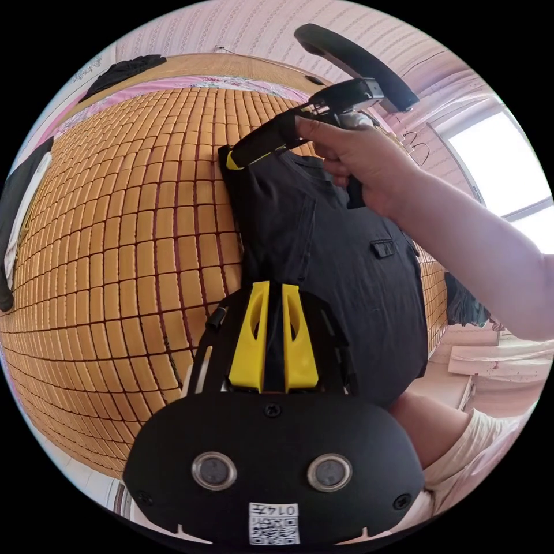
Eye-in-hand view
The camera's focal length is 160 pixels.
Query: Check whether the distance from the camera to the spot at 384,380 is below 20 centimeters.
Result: no
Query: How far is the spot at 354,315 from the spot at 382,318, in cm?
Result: 8.7 centimeters
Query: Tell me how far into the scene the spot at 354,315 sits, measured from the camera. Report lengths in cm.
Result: 24.7 centimeters
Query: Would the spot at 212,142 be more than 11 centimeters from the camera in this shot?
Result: yes
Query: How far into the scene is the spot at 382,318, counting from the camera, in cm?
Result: 27.7 centimeters
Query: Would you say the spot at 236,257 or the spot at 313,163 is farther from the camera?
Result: the spot at 313,163
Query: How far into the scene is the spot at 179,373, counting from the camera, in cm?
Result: 14.1 centimeters
